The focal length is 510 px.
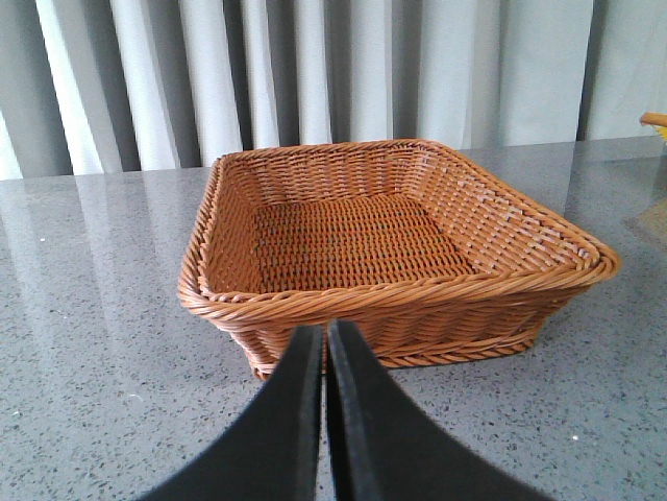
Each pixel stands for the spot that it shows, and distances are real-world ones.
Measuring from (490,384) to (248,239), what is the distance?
236mm

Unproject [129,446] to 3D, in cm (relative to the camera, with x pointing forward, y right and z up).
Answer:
(26.1, -10.4, -11.1)

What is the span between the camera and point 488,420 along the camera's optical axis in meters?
0.268

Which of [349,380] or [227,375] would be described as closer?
[349,380]

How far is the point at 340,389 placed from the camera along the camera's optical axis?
0.279ft

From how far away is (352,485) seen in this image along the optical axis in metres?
0.069

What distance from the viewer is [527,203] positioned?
36.9cm

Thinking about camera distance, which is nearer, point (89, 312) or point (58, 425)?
point (58, 425)

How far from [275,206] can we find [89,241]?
7.38 inches

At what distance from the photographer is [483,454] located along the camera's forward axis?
246 mm

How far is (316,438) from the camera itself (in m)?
0.082

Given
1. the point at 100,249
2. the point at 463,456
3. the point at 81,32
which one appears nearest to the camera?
the point at 463,456

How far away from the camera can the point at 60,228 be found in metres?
0.546

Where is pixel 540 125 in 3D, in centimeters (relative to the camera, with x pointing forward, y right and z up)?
(80.3, 32.2, 15.9)

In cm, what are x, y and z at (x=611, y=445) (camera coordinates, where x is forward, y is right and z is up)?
(24.9, 13.4, -10.5)

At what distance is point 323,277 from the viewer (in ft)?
1.307

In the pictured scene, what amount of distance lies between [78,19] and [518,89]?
0.626 meters

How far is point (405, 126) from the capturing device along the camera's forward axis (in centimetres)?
80.0

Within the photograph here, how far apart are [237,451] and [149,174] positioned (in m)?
0.707

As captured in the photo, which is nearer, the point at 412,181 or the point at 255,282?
the point at 255,282

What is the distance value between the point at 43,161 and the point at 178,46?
10.09 inches

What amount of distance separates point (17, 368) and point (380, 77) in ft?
1.885

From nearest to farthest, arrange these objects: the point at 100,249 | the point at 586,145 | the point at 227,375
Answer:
1. the point at 227,375
2. the point at 100,249
3. the point at 586,145
